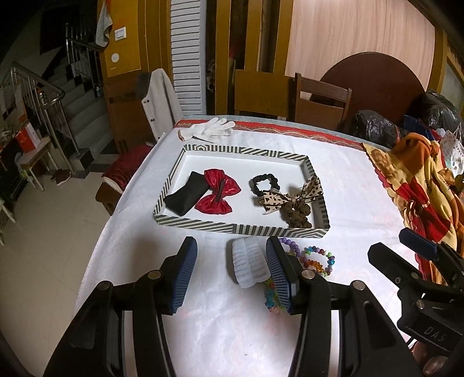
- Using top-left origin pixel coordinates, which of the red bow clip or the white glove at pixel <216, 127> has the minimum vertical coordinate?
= the white glove
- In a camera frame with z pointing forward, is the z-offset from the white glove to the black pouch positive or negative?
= negative
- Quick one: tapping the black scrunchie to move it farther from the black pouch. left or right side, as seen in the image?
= left
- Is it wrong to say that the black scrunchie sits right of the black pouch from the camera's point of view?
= no
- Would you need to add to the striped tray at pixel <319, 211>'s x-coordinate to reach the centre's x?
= no
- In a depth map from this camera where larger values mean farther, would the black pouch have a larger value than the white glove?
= no
